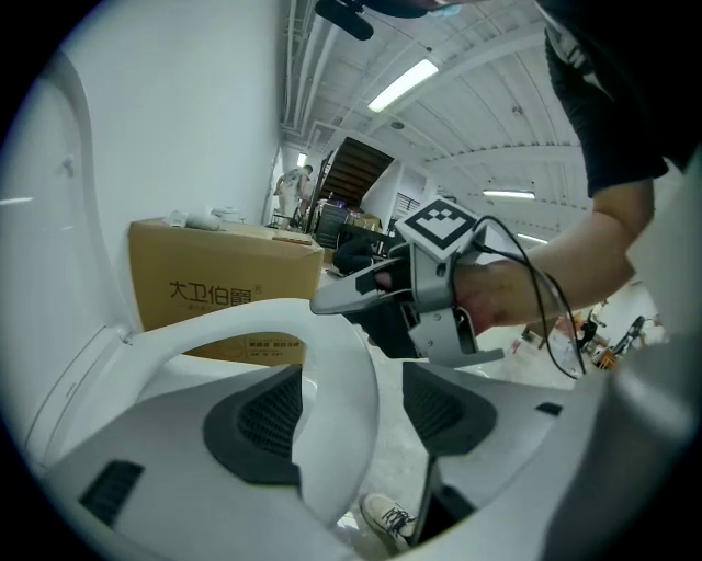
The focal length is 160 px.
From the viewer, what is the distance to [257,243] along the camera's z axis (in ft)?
1.685

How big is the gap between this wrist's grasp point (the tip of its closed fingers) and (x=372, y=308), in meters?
0.059

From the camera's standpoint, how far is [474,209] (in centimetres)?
423.5

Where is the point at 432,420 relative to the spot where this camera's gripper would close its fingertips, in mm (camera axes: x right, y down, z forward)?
(29, 13, -50)

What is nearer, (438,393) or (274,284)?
(438,393)

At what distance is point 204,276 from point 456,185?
5.247m

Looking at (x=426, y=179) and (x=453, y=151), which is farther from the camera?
(x=426, y=179)

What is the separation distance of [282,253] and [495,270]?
0.584 meters

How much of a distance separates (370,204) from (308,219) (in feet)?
5.825

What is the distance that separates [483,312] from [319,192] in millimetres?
5133

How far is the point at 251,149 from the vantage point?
1.506 m

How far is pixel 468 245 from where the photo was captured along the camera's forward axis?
0.398 feet

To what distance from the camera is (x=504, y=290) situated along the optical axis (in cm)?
11.7

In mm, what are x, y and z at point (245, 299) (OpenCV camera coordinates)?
(-410, 73, 556)

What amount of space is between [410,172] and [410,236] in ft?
15.953

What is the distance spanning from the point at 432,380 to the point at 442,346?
61mm

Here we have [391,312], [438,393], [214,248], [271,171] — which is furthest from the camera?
[271,171]

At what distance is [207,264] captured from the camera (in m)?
0.465

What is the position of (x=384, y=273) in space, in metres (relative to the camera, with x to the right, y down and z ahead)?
(0.028, -0.006, 0.149)

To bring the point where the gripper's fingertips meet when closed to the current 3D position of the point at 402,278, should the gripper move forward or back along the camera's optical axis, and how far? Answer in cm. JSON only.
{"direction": "forward", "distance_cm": 3.5}

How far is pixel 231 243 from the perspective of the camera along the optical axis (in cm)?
48.0

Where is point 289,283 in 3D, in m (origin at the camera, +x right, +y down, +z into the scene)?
(-0.246, 0.011, 0.604)

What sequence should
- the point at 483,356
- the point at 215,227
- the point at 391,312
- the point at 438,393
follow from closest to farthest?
1. the point at 438,393
2. the point at 483,356
3. the point at 391,312
4. the point at 215,227

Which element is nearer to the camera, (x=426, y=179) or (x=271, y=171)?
(x=271, y=171)

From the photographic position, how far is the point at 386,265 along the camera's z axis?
14.9cm

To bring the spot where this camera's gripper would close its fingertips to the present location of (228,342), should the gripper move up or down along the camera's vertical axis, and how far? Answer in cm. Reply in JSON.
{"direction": "down", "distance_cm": 21.5}

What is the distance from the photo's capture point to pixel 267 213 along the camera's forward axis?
3.696 meters
